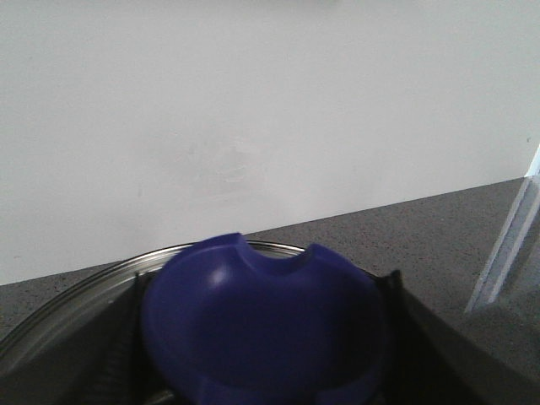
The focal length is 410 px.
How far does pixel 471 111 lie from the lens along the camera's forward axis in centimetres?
51.3

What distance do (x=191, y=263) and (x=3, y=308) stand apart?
29.3cm

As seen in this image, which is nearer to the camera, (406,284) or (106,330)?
(106,330)

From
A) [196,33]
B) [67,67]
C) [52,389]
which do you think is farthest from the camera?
[196,33]

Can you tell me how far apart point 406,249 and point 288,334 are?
368 millimetres

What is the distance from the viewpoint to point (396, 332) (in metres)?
0.10

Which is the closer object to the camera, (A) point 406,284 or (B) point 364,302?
(B) point 364,302

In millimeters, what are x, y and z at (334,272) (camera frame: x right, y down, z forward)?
(18, 24, 115)

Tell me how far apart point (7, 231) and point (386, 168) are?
15.36 inches

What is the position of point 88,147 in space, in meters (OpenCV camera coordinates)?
(-0.145, -0.031, 0.332)

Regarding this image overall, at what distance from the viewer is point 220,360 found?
0.326 ft

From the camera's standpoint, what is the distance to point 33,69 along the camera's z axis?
0.29 m

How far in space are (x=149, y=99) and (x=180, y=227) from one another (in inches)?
5.30

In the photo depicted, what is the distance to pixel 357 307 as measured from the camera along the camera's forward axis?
0.11 meters

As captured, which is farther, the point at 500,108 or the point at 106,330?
the point at 500,108

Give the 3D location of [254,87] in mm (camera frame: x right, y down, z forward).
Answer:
(-14, -88, 372)

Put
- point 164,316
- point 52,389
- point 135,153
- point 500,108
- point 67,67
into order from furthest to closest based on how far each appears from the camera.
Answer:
1. point 500,108
2. point 135,153
3. point 67,67
4. point 164,316
5. point 52,389

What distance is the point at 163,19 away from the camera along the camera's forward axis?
1.022 feet

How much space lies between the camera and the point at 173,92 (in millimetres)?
341

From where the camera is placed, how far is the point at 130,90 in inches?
12.80

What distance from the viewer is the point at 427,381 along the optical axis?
0.268 ft

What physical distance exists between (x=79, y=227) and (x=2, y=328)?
0.09m

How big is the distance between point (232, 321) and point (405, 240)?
1.266 ft
